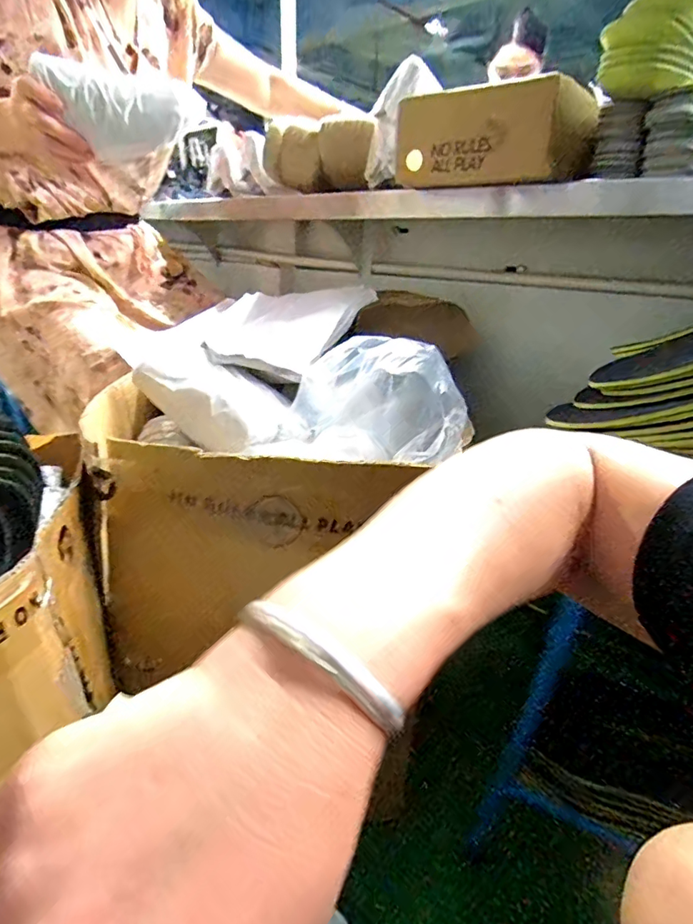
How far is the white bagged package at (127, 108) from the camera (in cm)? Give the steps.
Edges: (29, 72), (206, 103)
Actual span ≈ 22.3 cm
Span in pixels = √((206 - 29)² + (103 - 72)²) = 180 px
Focal length ≈ 500 px
Depth = focal length · actual span / span in pixels = 500 · 22.3 / 180 = 61.9 cm
